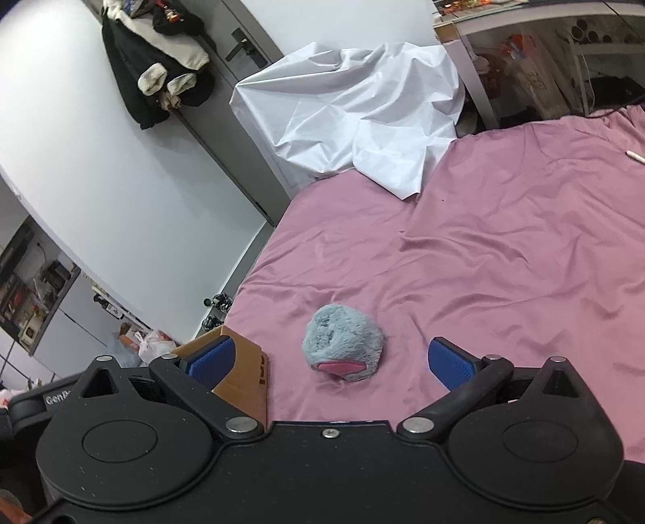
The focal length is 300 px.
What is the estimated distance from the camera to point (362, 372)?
30.1cm

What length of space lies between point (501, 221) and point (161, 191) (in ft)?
4.684

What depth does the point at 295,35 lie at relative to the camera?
0.827 metres

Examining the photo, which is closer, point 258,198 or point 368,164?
point 368,164

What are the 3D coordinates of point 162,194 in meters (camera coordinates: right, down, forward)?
(-0.815, -0.344, 1.267)

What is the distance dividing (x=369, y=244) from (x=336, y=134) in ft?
1.286

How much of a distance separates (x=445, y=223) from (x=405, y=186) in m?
0.114

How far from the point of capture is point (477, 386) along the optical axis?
0.070m

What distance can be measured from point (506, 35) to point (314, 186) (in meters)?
0.678

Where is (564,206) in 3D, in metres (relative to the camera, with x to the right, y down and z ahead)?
(0.286, -0.072, 0.280)

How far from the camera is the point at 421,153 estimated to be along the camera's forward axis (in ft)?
1.604

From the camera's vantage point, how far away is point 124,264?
1.118 m

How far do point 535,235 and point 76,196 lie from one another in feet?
4.901

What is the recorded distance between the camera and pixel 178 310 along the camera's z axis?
4.316 ft

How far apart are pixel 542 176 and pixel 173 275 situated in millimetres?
1448

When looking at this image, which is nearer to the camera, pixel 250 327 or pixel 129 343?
pixel 250 327

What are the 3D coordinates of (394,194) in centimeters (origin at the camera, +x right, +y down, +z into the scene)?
(10.9, -12.1, 49.5)

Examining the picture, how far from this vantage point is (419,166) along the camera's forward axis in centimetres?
46.9

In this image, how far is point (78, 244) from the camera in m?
0.943

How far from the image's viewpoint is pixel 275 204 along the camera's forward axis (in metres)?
1.637

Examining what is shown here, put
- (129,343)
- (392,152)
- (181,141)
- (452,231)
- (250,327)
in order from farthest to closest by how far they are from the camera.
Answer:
(129,343), (181,141), (392,152), (250,327), (452,231)

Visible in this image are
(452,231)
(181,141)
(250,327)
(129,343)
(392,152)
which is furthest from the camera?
(129,343)

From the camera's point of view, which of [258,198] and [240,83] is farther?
[258,198]
